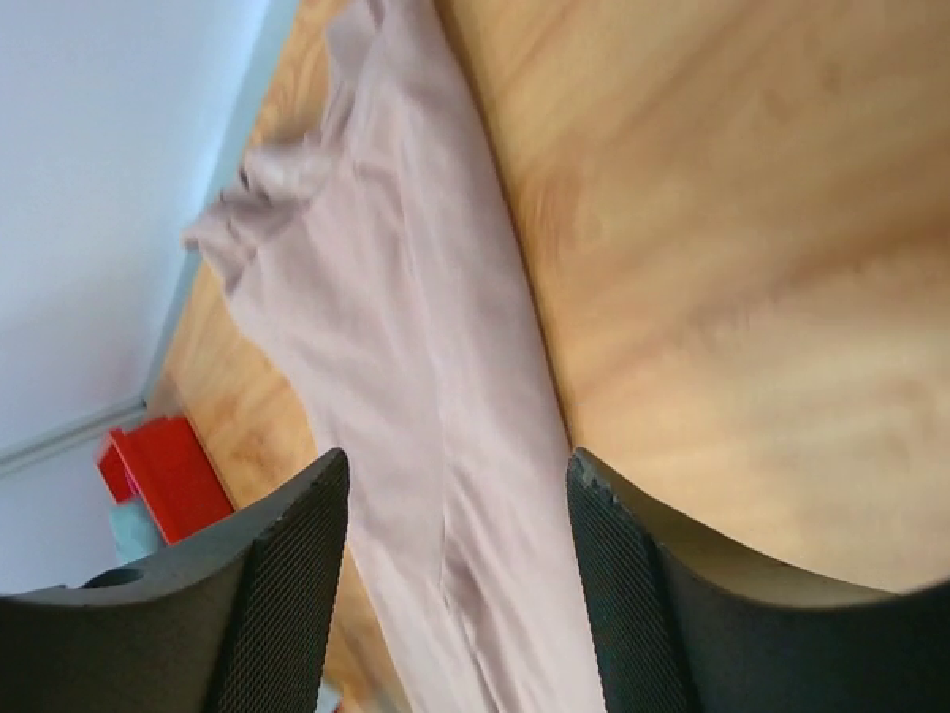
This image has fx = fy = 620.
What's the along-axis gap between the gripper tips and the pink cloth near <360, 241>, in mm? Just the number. 158
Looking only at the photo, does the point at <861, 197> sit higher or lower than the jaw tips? higher
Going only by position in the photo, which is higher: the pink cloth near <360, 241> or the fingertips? the pink cloth near <360, 241>
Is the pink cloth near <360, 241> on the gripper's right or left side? left
